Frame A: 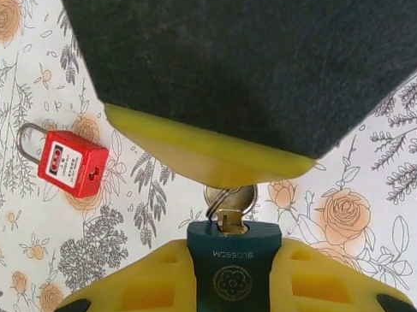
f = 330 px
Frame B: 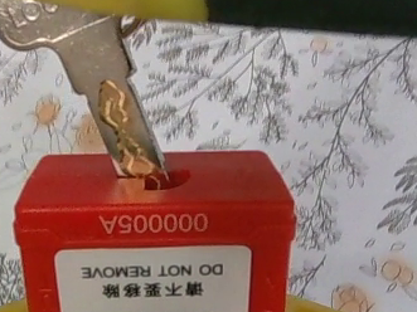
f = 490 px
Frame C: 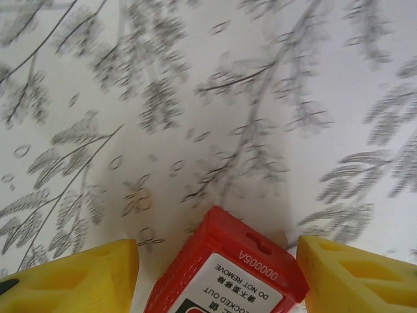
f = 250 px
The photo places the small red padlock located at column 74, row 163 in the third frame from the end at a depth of 25.0 centimeters.
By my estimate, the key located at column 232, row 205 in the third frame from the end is 8.7 centimeters from the camera.
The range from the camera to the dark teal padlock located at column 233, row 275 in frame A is 8.4 centimeters.
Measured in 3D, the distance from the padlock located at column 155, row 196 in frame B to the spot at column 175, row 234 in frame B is 0.6 centimeters.
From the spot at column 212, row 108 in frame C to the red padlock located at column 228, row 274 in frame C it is 5.6 centimeters.
